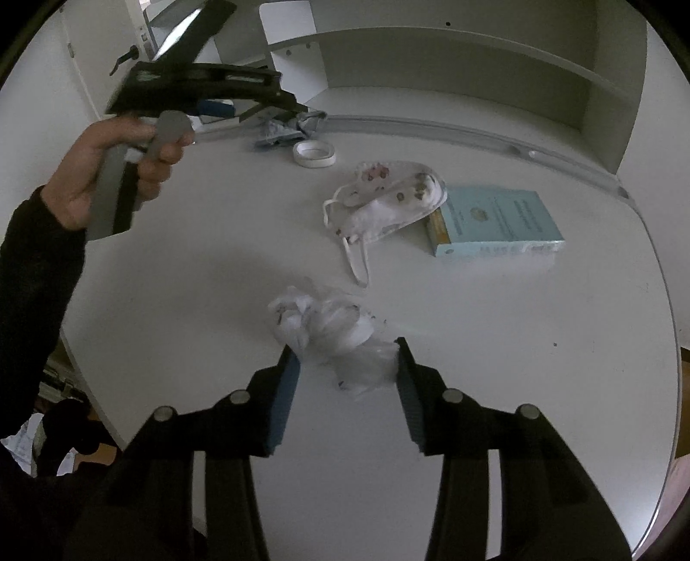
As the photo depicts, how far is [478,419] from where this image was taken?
6.4 centimetres

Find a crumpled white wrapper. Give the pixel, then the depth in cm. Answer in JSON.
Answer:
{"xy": [329, 331], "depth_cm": 10.9}

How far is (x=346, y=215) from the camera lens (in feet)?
0.65

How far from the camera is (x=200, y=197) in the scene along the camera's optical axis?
255 millimetres

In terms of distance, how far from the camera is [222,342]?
0.512 ft

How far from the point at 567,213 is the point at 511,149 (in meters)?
0.11

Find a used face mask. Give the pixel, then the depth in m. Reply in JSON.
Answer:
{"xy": [388, 202], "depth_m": 0.174}

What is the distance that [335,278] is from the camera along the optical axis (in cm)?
16.9

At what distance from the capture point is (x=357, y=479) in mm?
104

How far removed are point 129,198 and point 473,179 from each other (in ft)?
0.95

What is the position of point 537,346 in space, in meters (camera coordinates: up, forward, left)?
(-0.038, 0.121, -0.112)

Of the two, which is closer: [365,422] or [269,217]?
[365,422]

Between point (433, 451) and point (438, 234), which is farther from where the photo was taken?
point (438, 234)

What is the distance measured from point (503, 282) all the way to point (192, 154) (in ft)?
1.46

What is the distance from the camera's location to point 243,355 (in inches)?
5.87

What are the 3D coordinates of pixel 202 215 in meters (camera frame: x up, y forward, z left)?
(0.066, 0.235, 0.144)

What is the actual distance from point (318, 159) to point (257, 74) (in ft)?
0.34

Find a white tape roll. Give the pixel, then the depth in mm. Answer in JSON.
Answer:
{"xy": [314, 152], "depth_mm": 259}

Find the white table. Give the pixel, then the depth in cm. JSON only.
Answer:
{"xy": [518, 388], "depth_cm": 11.2}

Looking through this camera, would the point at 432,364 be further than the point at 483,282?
No

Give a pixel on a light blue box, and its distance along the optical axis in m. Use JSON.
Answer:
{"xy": [497, 224], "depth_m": 0.159}

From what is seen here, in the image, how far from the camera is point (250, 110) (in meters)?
0.23
